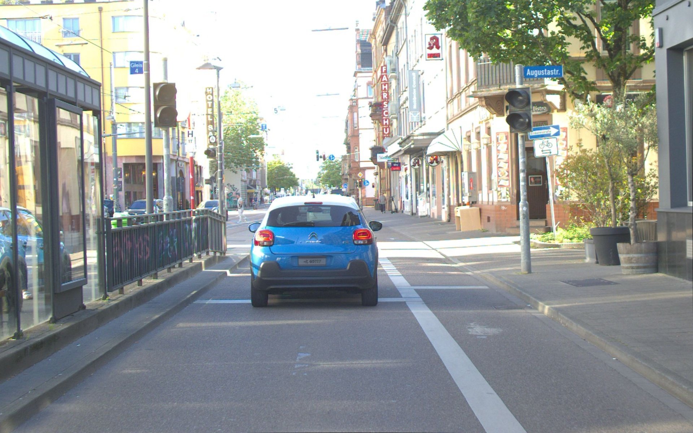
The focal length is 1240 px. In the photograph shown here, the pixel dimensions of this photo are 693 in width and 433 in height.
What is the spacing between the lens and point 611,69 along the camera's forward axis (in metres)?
35.6

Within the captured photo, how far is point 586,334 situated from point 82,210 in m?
5.40

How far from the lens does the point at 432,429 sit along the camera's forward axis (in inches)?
315

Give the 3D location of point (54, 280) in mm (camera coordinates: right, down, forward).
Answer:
(-2792, 653, 11908)

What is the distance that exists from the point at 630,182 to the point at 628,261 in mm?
2205

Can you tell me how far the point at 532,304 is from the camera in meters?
16.5

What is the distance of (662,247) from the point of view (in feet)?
61.8

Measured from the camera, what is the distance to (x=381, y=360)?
36.5ft

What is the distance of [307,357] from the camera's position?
1129 centimetres

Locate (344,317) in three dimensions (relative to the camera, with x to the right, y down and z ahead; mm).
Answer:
(10, 1258, 14838)

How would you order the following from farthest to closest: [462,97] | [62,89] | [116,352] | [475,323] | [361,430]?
[462,97] > [475,323] > [62,89] > [116,352] > [361,430]

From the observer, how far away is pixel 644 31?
35688 mm

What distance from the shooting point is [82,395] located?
372 inches

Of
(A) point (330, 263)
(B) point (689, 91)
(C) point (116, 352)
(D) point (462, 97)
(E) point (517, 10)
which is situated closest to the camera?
(C) point (116, 352)

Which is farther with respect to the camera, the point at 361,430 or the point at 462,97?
the point at 462,97

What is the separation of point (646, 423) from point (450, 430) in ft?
4.37

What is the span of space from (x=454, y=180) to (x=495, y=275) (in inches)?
1328

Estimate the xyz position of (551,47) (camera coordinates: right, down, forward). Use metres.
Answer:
(5.01, -3.95, 29.89)

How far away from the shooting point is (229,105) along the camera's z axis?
30081mm

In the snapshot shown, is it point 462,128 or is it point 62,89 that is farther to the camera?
point 462,128

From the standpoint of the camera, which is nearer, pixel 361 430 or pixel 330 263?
pixel 361 430

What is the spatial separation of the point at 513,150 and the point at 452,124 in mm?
17546

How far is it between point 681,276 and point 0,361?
11.4 metres
